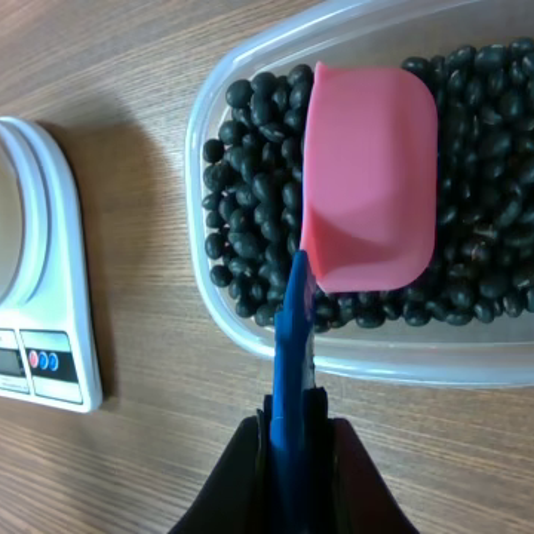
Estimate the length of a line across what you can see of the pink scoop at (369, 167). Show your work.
Actual span ≈ 6.4 cm
Opposite edges: (366, 289), (373, 68)
Span in pixels = √((373 - 366)² + (289 - 68)²) = 221 px
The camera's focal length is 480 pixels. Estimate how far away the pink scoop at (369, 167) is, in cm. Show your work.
Distance from the camera = focal length × actual span / span in pixels = 480 × 6.4 / 221 = 13.9 cm
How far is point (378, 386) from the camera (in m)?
0.233
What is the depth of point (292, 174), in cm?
16.7
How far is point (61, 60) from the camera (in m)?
0.347
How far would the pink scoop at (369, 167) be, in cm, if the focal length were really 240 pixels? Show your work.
Distance from the camera = focal length × actual span / span in pixels = 240 × 6.4 / 221 = 7.0 cm
